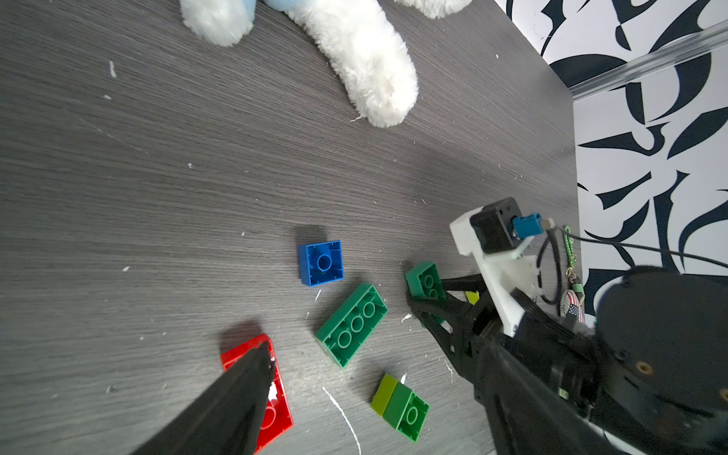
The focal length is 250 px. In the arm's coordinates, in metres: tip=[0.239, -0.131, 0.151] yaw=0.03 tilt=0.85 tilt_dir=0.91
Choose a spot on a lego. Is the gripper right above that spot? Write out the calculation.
Lego: pixel (342, 334)
Spot straight below the gripper: (271, 309)
Error right in the image ≈ 0.058 m
Error up in the image ≈ -0.024 m
Image right, in the arm's axes = (cos(yaw), sin(yaw)) = (cos(0.03), sin(0.03)) = (1.000, 0.030)
Image up, in the arm's axes = (-sin(yaw), cos(yaw)) = (-0.030, 1.000)
Move = error right × image right + error up × image up = 0.058 × (1.000, 0.030) + (-0.024) × (-0.030, 1.000) = (0.059, -0.022) m
New position = tip + move = (0.239, -0.131) + (0.059, -0.022) = (0.298, -0.153) m
Length of the move = √(0.059² + (-0.022)²) = 0.063 m
Lined up (within 0.02 m)? 0.063 ≥ 0.02, so no
